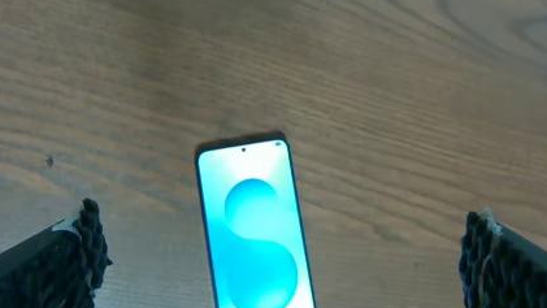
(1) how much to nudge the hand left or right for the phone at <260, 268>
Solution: I'd say 2.0 centimeters to the left.
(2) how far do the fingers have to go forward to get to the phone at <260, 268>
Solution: 15.3 centimeters from the fingertips.
